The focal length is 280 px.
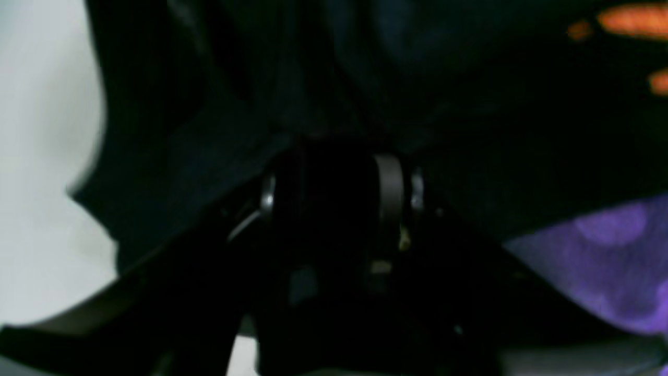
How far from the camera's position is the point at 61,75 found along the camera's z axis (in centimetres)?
18.7

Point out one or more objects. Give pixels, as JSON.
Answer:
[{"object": "T-shirt", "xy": [397, 79]}]

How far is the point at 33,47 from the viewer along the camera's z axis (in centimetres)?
18.2
